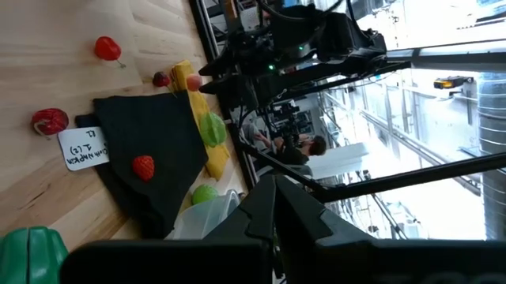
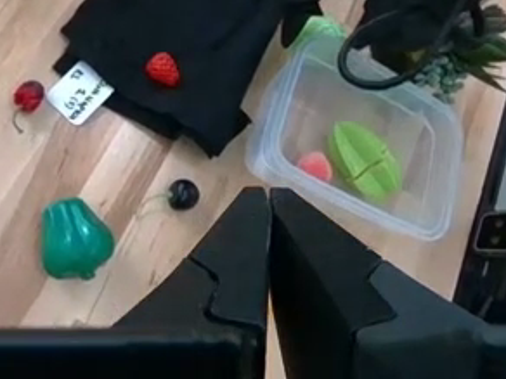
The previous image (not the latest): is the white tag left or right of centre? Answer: left
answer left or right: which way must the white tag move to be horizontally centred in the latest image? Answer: right
